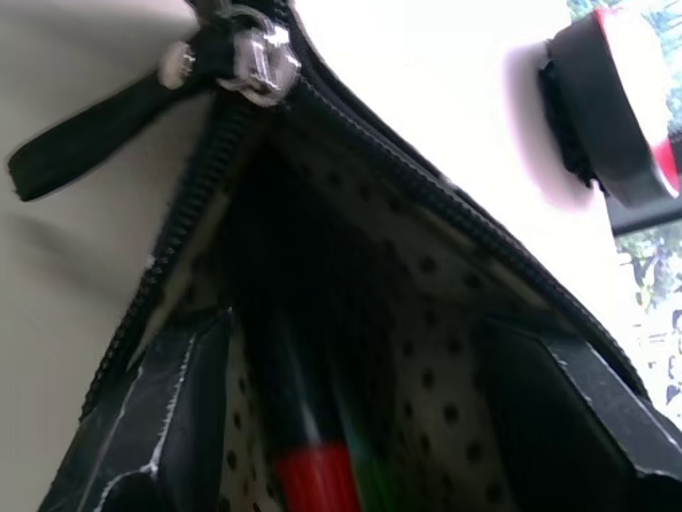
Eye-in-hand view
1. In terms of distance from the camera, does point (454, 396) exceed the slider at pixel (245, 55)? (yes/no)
Yes.
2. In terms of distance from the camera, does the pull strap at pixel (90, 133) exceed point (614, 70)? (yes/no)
No.
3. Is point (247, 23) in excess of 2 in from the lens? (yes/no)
Yes.
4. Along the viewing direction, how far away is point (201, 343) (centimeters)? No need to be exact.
7 cm.
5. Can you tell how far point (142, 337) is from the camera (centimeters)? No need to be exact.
7 cm.
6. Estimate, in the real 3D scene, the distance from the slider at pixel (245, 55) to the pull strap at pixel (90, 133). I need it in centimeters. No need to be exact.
4 cm.
